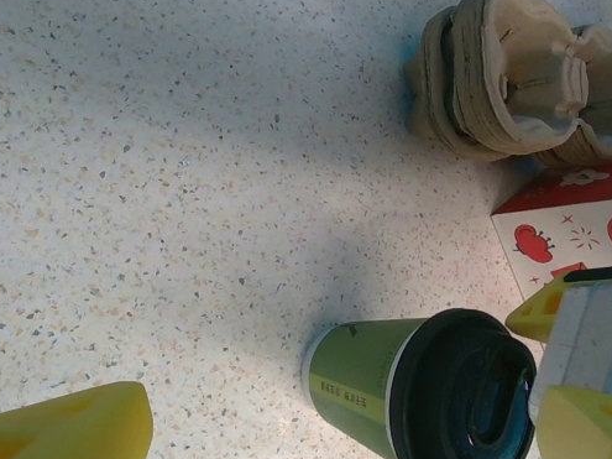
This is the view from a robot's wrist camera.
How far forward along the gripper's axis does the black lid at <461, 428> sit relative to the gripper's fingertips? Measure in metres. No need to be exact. 0.08 metres.
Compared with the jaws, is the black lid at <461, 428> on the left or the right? Right.
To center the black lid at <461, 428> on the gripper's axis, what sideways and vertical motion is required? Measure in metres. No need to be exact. Right: 0.05 metres and down: 0.09 metres.
